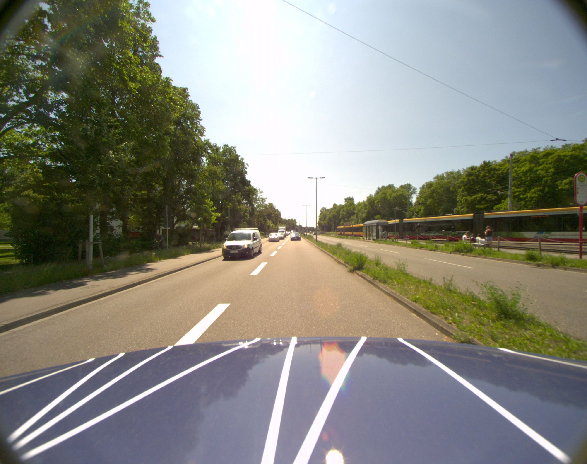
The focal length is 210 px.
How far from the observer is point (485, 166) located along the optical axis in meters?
42.2

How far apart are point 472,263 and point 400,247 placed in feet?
32.9

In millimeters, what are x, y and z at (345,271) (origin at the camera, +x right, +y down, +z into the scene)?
(2035, 1490, 8226)

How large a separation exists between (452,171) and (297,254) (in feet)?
281

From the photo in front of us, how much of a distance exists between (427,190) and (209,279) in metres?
91.4

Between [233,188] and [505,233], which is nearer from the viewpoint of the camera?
[505,233]

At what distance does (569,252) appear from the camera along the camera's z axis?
14425 mm

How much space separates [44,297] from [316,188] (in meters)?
25.1

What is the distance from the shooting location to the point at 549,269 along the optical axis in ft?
28.3

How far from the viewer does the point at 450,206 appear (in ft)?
230

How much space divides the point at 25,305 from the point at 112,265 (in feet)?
15.0

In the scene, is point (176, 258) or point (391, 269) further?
point (176, 258)

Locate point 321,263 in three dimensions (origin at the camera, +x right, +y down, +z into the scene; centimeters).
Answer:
(133, 148, 1044)

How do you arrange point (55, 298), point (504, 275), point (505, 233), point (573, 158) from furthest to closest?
point (573, 158) → point (505, 233) → point (504, 275) → point (55, 298)

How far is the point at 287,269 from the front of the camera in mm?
9269

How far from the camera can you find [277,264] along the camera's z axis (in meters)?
10.8

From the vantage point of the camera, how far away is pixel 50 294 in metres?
5.76

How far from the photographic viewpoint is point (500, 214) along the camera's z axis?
21549 millimetres

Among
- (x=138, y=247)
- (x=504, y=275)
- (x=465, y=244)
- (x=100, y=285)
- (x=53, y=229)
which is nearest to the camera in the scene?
(x=100, y=285)

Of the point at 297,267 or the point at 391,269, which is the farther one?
the point at 297,267

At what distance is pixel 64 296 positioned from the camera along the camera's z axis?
5.49 m

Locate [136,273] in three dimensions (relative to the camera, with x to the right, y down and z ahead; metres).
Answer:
(-6.58, 1.61, 8.58)

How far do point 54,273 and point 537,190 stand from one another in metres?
52.6
